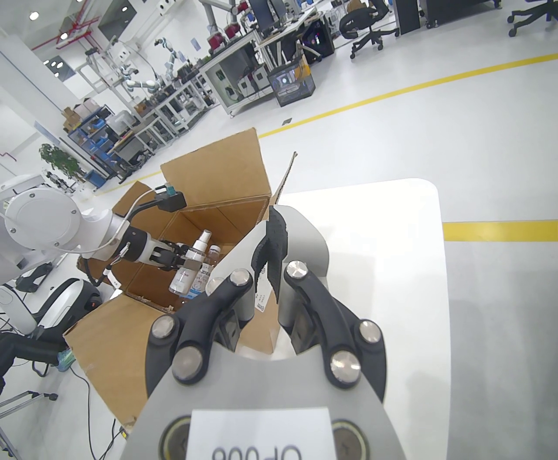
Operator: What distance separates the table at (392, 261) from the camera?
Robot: ~36 cm
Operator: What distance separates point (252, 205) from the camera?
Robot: ~42 cm
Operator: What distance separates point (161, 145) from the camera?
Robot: ~452 cm
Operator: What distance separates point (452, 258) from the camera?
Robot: ~84 cm
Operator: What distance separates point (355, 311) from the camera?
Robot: ~34 cm
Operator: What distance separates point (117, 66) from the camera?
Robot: ~397 cm
